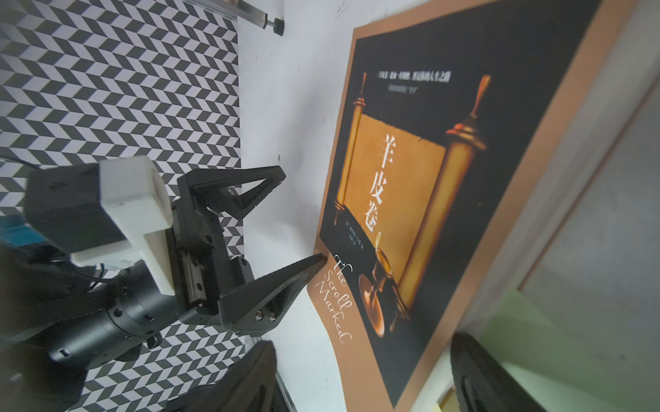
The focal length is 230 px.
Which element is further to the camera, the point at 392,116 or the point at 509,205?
the point at 392,116

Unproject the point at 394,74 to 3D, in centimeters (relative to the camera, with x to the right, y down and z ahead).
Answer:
(3.0, -6.8, 12.3)

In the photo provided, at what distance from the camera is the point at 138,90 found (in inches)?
19.39

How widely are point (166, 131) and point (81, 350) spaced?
48.5 centimetres

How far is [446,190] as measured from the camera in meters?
0.094

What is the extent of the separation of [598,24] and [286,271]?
0.183m

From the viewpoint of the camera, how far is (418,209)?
108 millimetres

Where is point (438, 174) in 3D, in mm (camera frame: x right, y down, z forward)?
(42, -14, 97)

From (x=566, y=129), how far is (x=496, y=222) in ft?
0.099

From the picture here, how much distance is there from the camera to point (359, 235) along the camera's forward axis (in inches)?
6.16

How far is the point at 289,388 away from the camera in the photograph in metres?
0.328

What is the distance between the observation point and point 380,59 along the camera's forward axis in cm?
13.4

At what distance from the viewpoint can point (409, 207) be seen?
11.4 cm

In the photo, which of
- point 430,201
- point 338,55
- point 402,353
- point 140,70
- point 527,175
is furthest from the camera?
point 140,70

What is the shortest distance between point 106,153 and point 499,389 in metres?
0.693

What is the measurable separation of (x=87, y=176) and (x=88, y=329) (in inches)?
5.43

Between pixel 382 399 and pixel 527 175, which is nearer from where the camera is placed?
pixel 527 175

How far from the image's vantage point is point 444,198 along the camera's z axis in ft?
0.311

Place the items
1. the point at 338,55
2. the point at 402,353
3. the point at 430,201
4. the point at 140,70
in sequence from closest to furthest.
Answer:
the point at 430,201 → the point at 402,353 → the point at 338,55 → the point at 140,70

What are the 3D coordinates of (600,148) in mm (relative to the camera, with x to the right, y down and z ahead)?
(72, -16, 63)

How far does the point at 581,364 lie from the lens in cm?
7.5

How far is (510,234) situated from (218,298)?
0.185 metres
